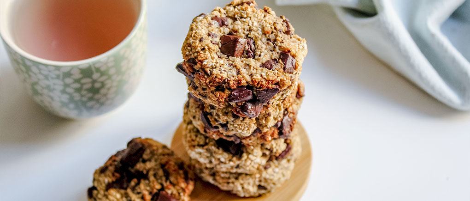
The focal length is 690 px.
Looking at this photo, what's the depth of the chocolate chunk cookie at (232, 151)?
About 16.7 in
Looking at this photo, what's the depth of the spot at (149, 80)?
About 20.9 in
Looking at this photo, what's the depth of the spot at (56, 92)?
About 17.6 in
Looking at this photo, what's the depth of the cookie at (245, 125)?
About 15.3 in
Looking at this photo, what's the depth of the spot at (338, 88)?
About 21.0 in
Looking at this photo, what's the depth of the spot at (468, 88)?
About 20.1 in
